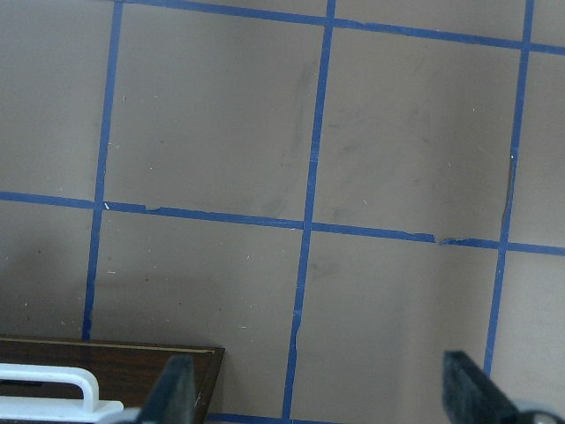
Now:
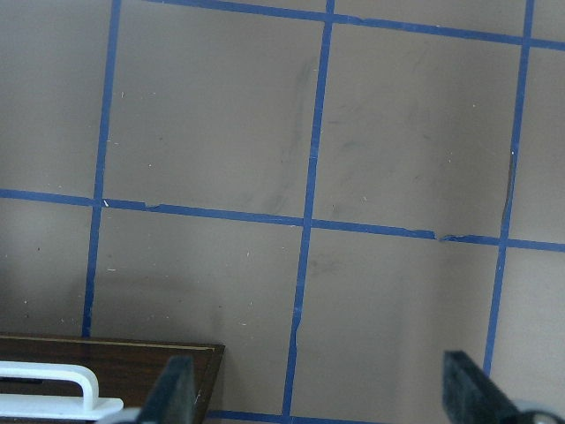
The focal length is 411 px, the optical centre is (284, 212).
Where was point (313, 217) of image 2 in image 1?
[314, 221]
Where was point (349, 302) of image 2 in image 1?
[349, 305]
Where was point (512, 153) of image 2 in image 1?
[511, 157]
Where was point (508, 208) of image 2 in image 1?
[508, 211]
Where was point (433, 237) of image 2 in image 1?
[433, 240]
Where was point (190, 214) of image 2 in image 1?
[190, 216]
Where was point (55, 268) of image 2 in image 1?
[55, 271]
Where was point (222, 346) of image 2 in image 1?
[222, 349]
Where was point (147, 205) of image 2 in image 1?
[148, 208]
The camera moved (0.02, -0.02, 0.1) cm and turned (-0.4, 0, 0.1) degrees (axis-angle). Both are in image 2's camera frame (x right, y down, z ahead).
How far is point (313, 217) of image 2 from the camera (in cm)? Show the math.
In image 1: (314, 221)
Lens distortion: small
With the camera's turn undone = (314, 221) rotated by (0.4, 0, -0.1) degrees = (314, 218)
Disparity in x = 314 - 313 = 1 px, too small to triangulate
Depth ≈ 48.8 cm
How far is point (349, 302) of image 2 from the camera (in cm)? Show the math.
In image 1: (349, 305)
Lens distortion: small
With the camera's turn undone = (349, 305) rotated by (0.4, 0, -0.1) degrees = (349, 302)
Disparity in x = 349 - 349 = 0 px, too small to triangulate
Depth ≈ 49.4 cm
